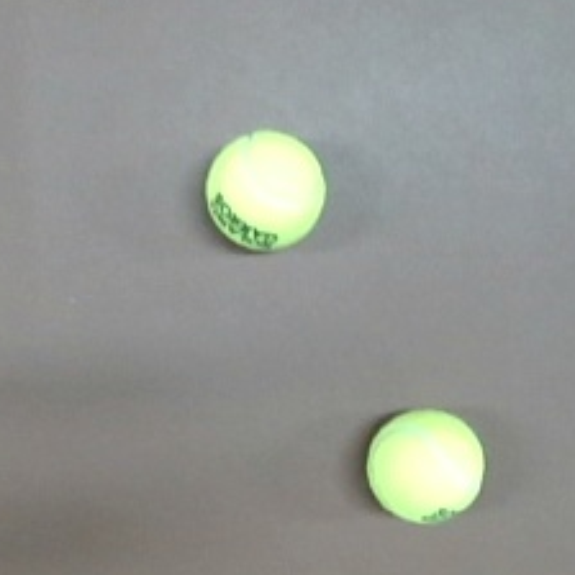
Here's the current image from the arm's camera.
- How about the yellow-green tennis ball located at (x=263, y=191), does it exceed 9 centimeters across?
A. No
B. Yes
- A
